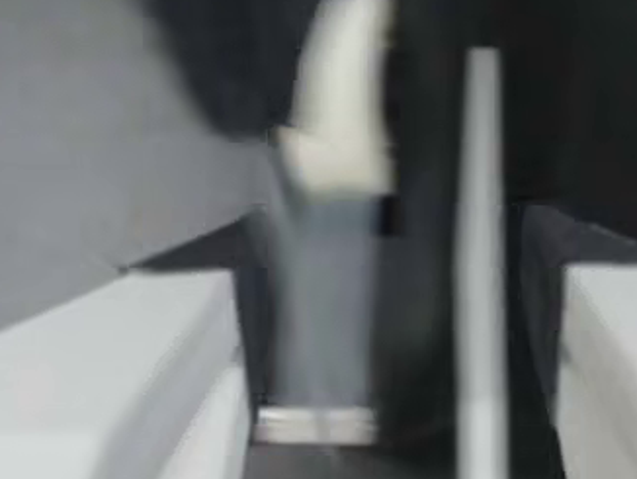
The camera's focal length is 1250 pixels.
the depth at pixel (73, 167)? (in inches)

15.0 inches

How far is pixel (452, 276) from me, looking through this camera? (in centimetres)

34.1 centimetres

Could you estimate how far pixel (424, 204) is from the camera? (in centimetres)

34.2 centimetres

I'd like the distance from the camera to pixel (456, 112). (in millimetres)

349 millimetres

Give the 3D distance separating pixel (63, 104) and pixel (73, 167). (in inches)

0.8 inches

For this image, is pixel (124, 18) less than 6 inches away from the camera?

No

